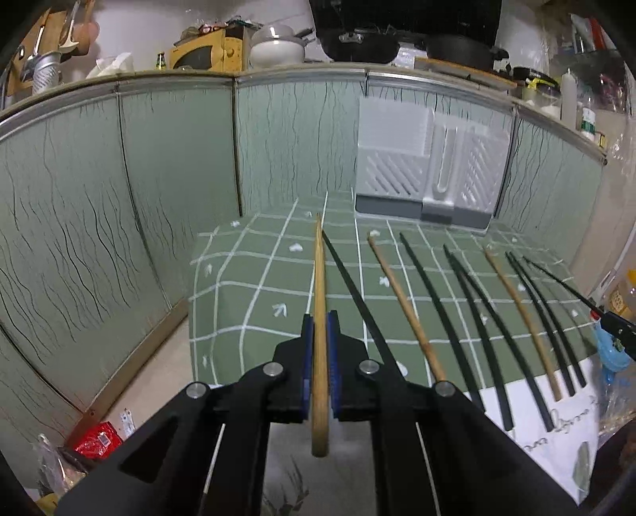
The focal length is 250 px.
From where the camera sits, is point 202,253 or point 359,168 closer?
point 202,253

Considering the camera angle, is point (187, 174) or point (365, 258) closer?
point (365, 258)

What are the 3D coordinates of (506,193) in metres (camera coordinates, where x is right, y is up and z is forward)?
(0.567, 0.208, 0.553)

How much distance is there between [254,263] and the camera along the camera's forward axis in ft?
0.844

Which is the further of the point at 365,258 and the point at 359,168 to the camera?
the point at 359,168

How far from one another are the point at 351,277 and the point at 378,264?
1.57 inches

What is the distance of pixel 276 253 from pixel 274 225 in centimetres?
6.8

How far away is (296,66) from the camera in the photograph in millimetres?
568

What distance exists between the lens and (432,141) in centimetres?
28.8

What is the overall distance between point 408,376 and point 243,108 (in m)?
0.875

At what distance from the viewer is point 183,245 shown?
2.213 feet

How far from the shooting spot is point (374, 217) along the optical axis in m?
0.362

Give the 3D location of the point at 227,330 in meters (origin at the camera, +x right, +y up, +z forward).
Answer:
(-0.075, -0.056, 0.189)

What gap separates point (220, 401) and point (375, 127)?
355 mm

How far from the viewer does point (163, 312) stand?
635 millimetres

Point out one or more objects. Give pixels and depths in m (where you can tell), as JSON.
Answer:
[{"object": "wooden chopstick", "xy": [319, 286]}, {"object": "bench", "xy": [223, 278], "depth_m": 0.236}]

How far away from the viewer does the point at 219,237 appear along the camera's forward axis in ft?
0.988

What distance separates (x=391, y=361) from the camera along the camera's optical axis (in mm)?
165
